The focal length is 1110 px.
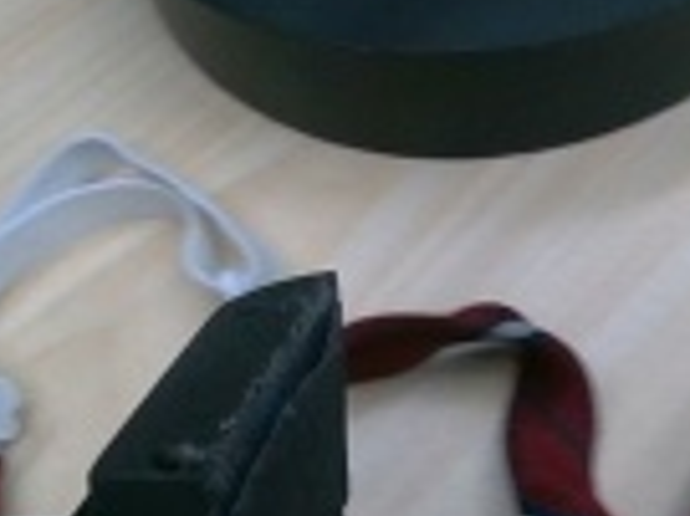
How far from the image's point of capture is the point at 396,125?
202 millimetres

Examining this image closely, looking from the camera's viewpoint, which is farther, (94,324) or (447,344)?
(94,324)

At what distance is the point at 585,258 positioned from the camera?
0.192 meters

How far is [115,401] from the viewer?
198 millimetres

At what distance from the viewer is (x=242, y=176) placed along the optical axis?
0.712ft

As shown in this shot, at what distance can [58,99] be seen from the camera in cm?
23.7

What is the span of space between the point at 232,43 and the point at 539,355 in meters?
0.079

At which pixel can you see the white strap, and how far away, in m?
(63,227), 0.215 m

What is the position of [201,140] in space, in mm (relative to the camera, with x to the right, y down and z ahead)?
(-26, -22, 223)

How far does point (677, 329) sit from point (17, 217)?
0.119 metres

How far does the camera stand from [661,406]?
6.88 inches

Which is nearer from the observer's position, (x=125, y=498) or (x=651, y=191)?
(x=125, y=498)

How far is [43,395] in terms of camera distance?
0.662ft

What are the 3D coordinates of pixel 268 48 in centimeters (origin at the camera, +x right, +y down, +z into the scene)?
(-1.2, -3.6, 19.7)

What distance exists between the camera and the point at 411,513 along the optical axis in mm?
176

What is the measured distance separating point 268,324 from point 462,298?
105mm

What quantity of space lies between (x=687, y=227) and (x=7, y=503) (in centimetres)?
12.3

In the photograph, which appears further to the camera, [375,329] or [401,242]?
[401,242]
